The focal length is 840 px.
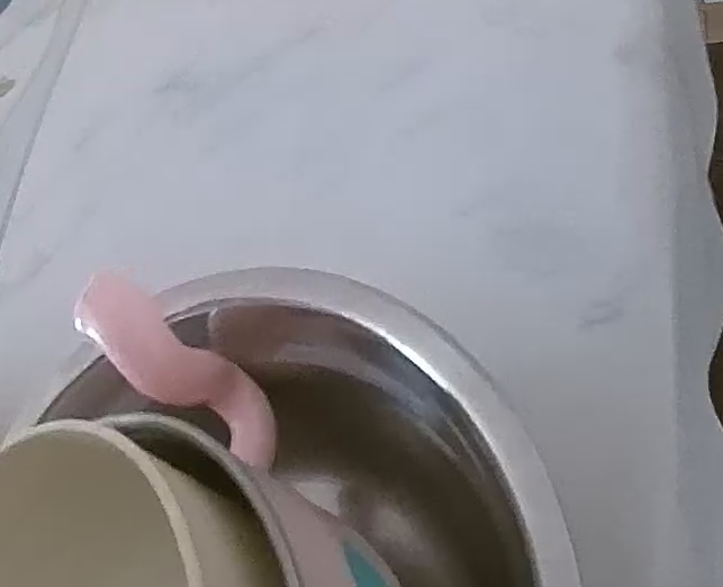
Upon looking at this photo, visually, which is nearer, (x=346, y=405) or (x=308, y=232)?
(x=346, y=405)

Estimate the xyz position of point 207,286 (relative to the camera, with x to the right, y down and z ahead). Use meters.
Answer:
(-0.034, -0.002, 0.184)

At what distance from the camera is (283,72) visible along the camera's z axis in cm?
32.9

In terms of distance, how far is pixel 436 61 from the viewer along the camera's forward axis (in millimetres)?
293

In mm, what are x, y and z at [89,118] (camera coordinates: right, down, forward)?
(-133, -88, 385)

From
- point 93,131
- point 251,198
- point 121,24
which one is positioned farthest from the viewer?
point 121,24

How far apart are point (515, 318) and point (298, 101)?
0.444ft

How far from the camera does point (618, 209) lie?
0.762ft

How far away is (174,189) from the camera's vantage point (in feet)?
1.070

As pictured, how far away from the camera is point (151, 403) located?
0.626ft

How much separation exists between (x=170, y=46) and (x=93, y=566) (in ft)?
0.909

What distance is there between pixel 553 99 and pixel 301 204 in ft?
0.297

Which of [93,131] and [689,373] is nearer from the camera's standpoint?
[689,373]

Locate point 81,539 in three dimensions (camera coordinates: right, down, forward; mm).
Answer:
(-60, 48, 164)

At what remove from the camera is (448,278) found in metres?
0.247

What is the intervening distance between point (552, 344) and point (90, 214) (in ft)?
0.710

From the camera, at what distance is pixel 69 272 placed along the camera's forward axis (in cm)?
33.7

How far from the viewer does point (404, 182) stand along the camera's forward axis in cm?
27.2

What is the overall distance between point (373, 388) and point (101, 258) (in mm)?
197

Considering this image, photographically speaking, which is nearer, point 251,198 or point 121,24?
point 251,198

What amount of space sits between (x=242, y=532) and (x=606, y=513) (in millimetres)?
104

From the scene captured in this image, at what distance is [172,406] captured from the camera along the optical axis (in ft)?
0.618

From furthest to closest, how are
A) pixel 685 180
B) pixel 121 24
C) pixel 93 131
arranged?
pixel 121 24 > pixel 93 131 > pixel 685 180
